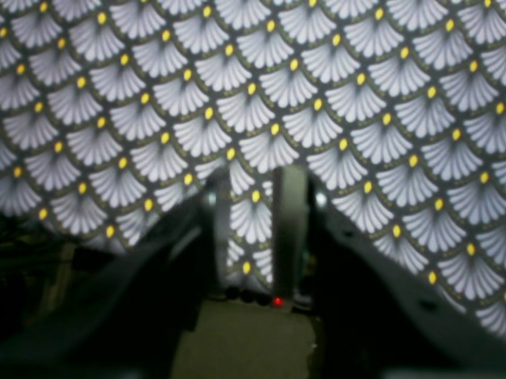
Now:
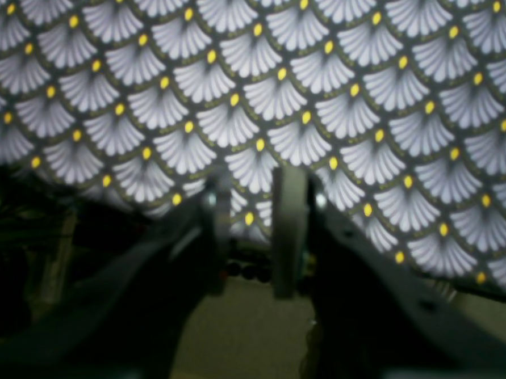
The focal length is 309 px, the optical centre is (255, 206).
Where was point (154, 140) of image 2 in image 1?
[155, 193]
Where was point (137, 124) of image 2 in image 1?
[139, 177]
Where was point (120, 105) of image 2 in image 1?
[123, 159]
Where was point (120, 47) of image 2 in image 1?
[123, 105]
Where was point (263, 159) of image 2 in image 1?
[258, 210]
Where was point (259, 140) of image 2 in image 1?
[255, 192]
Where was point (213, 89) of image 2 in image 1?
[211, 144]
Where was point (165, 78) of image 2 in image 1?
[166, 133]
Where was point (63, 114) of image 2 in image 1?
[69, 168]
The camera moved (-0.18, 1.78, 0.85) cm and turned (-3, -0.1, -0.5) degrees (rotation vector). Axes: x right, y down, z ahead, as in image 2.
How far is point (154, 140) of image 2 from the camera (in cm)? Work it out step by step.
In image 1: (155, 193)
Lens distortion: small
Corrected for the turn = (155, 193) rotated by (3, 0.1, 0.5) degrees = (155, 176)
Parallax in y = 176 - 140 = 36 px
Pixels from centre = 176 - 206 = -30 px
Depth = (focal length · move down - pixels from centre · move ahead) / parallax = (309 · 1.78 - (-30) · 0.85) / 36 = (550.02 - (-25.5)) / 36 = 575.52 / 36 = 16.0 cm
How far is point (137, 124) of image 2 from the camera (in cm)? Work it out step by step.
In image 1: (139, 177)
Lens distortion: small
Corrected for the turn = (139, 177) rotated by (3, 0.1, 0.5) degrees = (139, 160)
Parallax in y = 160 - 124 = 36 px
Pixels from centre = 160 - 206 = -46 px
Depth = (focal length · move down - pixels from centre · move ahead) / parallax = (309 · 1.78 - (-46) · 0.85) / 36 = (550.02 - (-39.1)) / 36 = 589.12 / 36 = 16.4 cm
